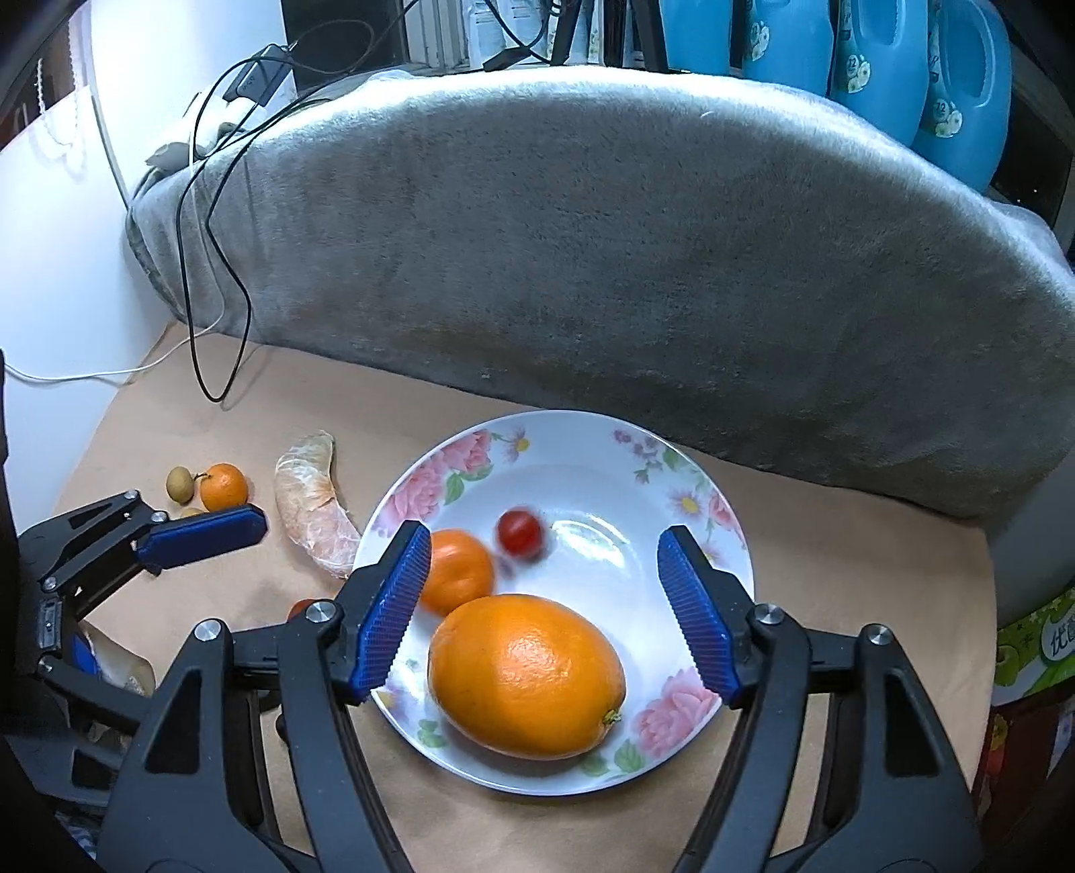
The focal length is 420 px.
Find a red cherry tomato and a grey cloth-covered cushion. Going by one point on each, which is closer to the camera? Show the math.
Red cherry tomato: pixel (521, 534), depth ≈ 18.2 cm
Grey cloth-covered cushion: pixel (714, 262), depth ≈ 14.0 cm
Compare the depths: 14.0 < 18.2
Answer: grey cloth-covered cushion
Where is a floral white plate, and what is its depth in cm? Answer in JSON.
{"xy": [606, 486], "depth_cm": 20.1}
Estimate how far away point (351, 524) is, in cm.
20.6
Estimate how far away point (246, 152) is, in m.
0.163
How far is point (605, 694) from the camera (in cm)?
11.0
